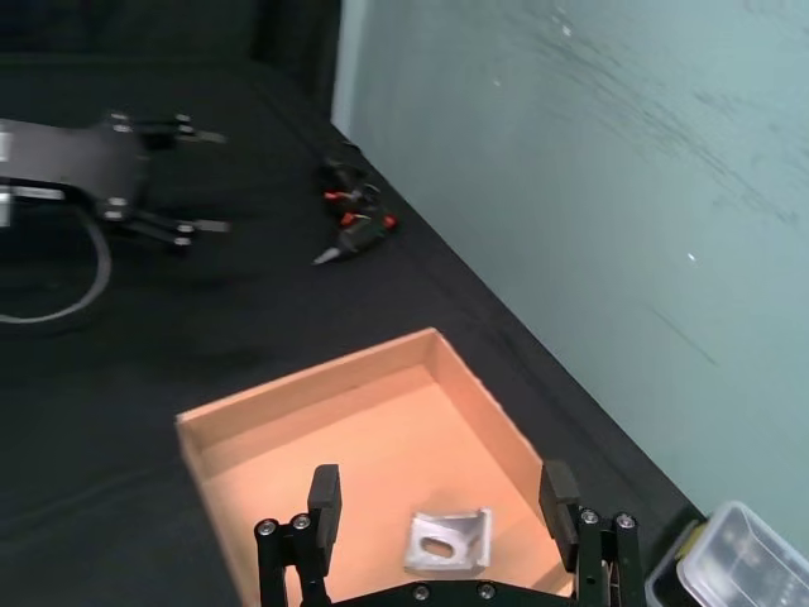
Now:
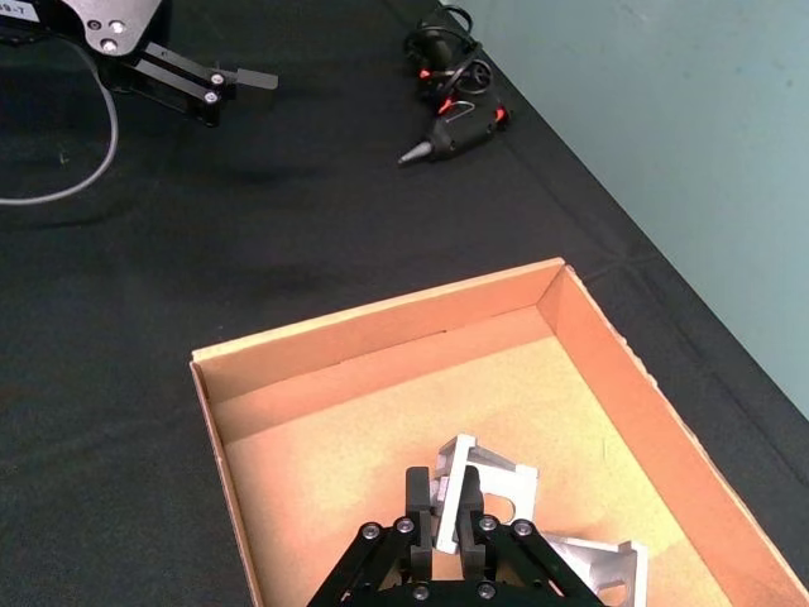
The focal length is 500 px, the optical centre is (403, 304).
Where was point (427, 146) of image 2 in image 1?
[335, 251]
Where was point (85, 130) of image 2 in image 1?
[68, 258]
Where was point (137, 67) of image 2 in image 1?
[130, 226]
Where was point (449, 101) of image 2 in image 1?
[349, 215]
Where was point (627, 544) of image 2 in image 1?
[480, 509]
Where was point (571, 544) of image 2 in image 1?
[449, 519]
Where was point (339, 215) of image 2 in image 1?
[272, 308]
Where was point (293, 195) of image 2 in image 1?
[236, 296]
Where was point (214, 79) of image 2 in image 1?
[181, 228]
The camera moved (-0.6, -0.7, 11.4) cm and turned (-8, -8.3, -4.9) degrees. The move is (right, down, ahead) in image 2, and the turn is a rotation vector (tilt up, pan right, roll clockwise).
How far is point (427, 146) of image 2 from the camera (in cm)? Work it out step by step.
In image 1: (335, 251)
Lens distortion: small
Without the rotation = (335, 251) rotated by (8, 8.3, 4.9) degrees = (415, 177)
Shift in y = 177 - 146 = 31 px
Pixels from centre = 177 - 304 = -127 px
Depth = (focal length × move down - pixels from centre × move ahead) / shift = (500 × (-0.7) - (-127) × 11.4) / 31 = (-350 - (-1447.8)) / 31 = 1097.8 / 31 = 35.4 cm
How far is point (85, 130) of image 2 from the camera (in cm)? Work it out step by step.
In image 1: (68, 258)
Lens distortion: small
Without the rotation = (68, 258) rotated by (8, 8.3, 4.9) degrees = (165, 169)
Shift in x = 165 - 85 = 80 px
Pixels from centre = 165 - 403 = -238 px
Depth = (focal length × move right - pixels from centre × move ahead) / shift = (500 × (-0.6) - (-238) × 11.4) / 80 = (-300 - (-2713.2)) / 80 = 2413.2 / 80 = 30.2 cm
